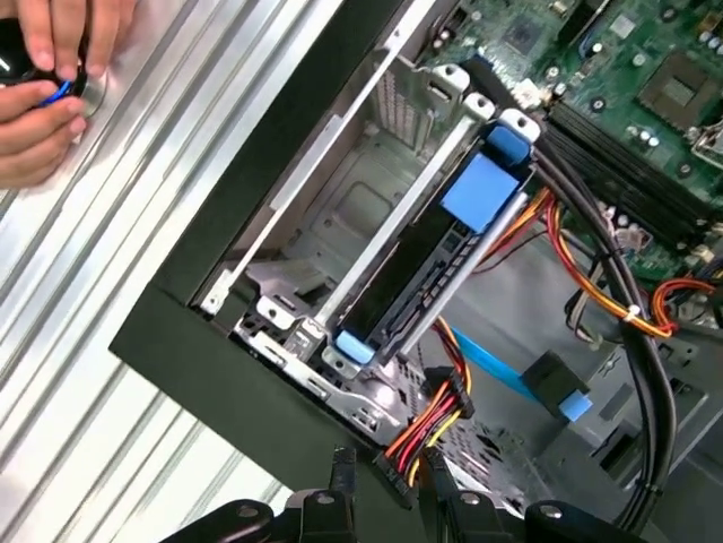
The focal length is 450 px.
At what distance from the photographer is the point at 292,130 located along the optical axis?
170 mm

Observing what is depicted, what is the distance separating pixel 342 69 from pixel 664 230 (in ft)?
0.86

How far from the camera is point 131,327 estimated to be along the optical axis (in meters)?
0.18

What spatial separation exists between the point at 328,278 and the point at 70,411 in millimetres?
250

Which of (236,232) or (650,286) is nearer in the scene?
(236,232)

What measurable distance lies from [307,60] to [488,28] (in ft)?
0.66

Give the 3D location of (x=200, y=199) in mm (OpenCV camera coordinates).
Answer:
(-127, -61, 352)

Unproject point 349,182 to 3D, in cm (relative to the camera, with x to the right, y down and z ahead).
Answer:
(-0.9, -7.1, 33.9)

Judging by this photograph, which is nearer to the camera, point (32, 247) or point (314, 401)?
point (314, 401)

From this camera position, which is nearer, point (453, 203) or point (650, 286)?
point (453, 203)

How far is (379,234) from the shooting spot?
0.624 feet

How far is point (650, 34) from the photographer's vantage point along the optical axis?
0.30m

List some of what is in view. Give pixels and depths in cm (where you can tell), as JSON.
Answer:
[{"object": "red-and-yellow power lead", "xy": [435, 413], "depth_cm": 18.3}, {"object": "flat blue data cable", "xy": [508, 375]}]

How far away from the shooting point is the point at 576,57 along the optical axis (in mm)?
307

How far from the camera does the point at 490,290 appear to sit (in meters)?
0.34

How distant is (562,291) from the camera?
33.7cm

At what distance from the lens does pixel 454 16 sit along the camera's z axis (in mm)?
305

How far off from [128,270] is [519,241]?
310 millimetres
